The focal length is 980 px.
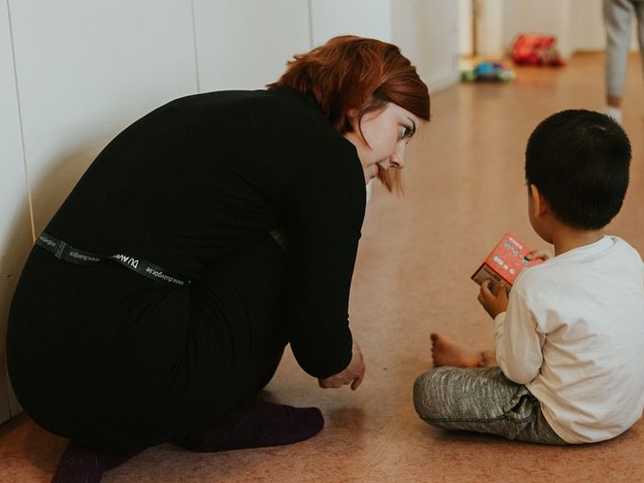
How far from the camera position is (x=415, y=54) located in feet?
15.4

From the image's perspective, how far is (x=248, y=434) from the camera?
1507 millimetres

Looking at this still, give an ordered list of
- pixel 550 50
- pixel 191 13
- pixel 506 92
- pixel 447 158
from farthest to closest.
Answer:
1. pixel 550 50
2. pixel 506 92
3. pixel 447 158
4. pixel 191 13

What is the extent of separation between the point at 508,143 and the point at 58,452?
2.49 metres

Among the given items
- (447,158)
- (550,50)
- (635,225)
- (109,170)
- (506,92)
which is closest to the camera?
(109,170)

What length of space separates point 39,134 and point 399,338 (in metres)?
0.79

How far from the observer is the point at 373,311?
205cm

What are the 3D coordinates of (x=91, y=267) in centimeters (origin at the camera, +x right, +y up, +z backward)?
(-31, -4, -131)

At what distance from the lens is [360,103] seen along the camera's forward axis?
4.61 ft

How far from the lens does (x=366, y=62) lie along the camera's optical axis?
4.59 feet

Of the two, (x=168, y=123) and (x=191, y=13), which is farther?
(x=191, y=13)

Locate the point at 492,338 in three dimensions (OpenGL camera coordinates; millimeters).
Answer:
(329, -187, -1887)

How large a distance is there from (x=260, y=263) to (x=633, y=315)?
1.80 feet

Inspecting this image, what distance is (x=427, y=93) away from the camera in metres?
1.48

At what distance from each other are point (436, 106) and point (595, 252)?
3.25m

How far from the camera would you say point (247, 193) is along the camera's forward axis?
1337 millimetres

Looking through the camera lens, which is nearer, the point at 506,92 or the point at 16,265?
the point at 16,265

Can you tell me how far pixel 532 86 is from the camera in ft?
16.5

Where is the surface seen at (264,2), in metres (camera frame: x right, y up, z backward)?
(-0.13, 0.56, -2.29)

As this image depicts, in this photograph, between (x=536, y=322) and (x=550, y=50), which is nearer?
(x=536, y=322)

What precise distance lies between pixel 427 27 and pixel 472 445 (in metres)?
3.65

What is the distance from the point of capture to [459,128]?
4013mm

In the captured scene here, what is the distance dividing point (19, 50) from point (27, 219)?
0.85ft
